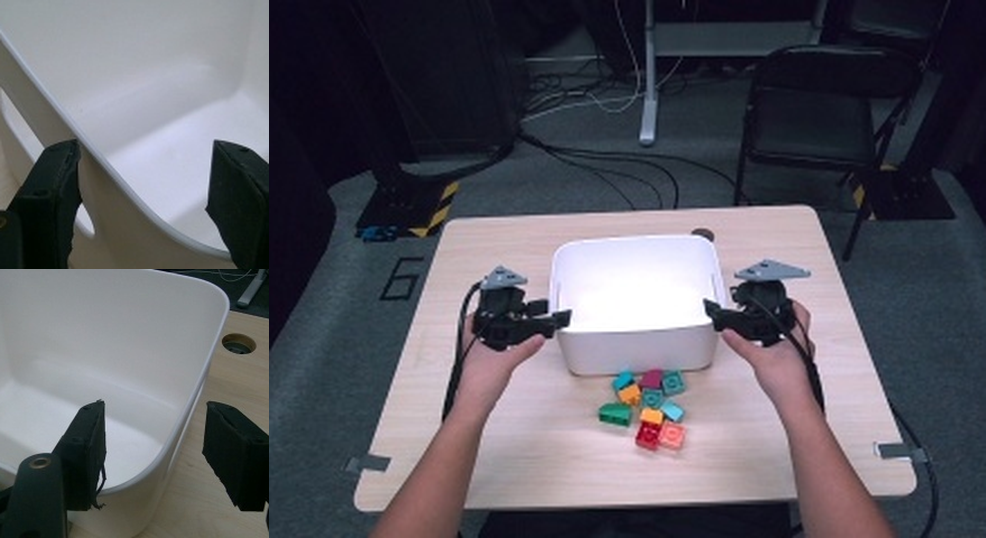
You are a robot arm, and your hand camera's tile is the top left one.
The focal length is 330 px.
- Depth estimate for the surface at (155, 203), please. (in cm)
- Somewhere near 25.6cm.
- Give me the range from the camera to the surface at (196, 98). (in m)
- 0.335m, roughly.
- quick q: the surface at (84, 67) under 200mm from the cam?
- no
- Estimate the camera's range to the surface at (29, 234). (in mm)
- About 72mm.
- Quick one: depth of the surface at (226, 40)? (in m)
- Roughly 0.331m from the viewpoint.
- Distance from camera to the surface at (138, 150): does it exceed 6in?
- yes
